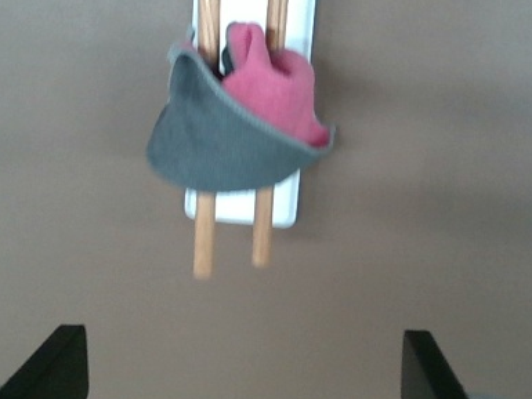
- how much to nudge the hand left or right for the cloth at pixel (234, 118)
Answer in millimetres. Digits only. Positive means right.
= -18
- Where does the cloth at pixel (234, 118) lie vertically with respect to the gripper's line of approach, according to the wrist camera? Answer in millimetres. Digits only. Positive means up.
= +72
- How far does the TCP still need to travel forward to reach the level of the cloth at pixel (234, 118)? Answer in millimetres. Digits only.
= 175
